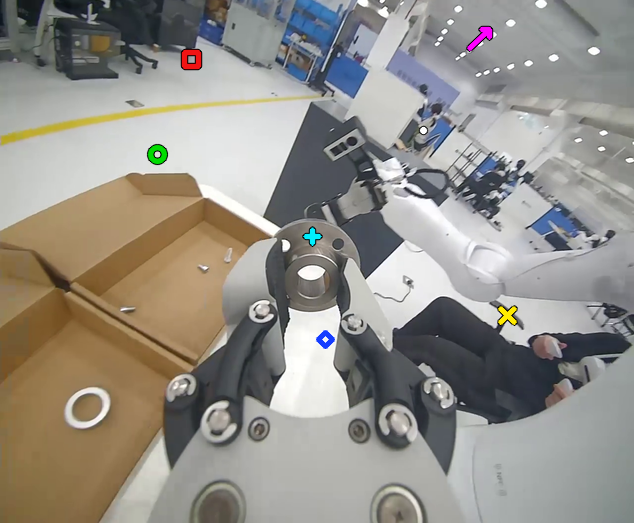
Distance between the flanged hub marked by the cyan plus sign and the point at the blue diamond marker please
Approx. 1.4 ft.
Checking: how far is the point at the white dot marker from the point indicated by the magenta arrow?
Approx. 12.6 ft.
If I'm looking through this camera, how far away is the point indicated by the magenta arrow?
Approx. 15.9 ft.
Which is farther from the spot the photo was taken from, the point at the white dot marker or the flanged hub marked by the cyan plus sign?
The point at the white dot marker.
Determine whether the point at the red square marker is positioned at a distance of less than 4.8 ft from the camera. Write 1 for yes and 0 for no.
0
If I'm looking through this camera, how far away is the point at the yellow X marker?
Approx. 4.0 ft.
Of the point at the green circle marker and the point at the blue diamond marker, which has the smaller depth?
The point at the blue diamond marker.
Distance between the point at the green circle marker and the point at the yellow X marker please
Approx. 8.6 ft.
